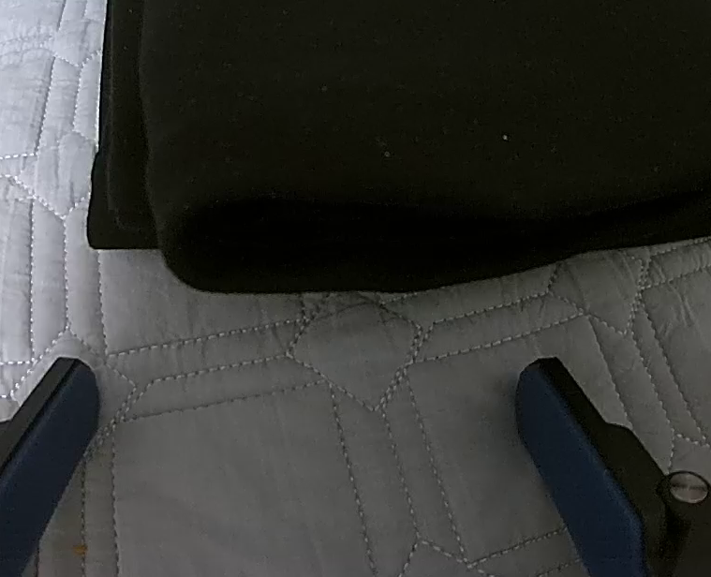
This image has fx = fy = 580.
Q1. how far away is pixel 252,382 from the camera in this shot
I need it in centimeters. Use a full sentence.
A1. The distance from the camera to pixel 252,382 is 9.9 centimeters.

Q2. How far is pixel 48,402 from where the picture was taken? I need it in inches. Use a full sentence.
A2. Relative to the camera, pixel 48,402 sits at a depth of 3.2 inches.

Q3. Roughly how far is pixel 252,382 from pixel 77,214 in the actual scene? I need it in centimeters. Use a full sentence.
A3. Measured point to point, pixel 252,382 and pixel 77,214 are 5.3 centimeters apart.

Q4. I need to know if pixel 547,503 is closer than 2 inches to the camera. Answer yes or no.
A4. no

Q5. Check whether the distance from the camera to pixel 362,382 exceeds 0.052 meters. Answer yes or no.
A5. yes

